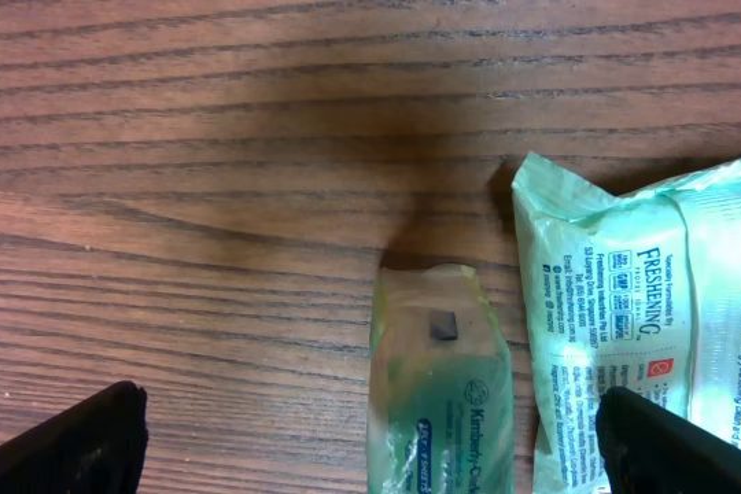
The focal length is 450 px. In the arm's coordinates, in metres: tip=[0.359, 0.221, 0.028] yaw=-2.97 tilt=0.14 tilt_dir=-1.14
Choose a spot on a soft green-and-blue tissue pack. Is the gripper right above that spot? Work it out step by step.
Soft green-and-blue tissue pack: pixel (677, 268)
Spot straight below the gripper: (383, 408)
Gap right in the picture ≈ 0.057 m
Gap up in the picture ≈ 0.032 m
Picture right, in the arm's axes = (cos(yaw), sin(yaw)) = (cos(-2.97), sin(-2.97)) = (-0.985, -0.171)
Picture up, in the arm's axes = (-sin(yaw), cos(yaw)) = (0.171, -0.985)
Move = gap right × picture right + gap up × picture up = 0.057 × (-0.985, -0.171) + 0.032 × (0.171, -0.985) = (-0.051, -0.041) m
Goal = tip + move = (0.359, 0.221) + (-0.051, -0.041) = (0.308, 0.180) m
Length of the move = √((-0.051)² + (-0.041)²) = 0.065 m
Lined up (within 0.02 m)? 0.065 ≥ 0.02, so no
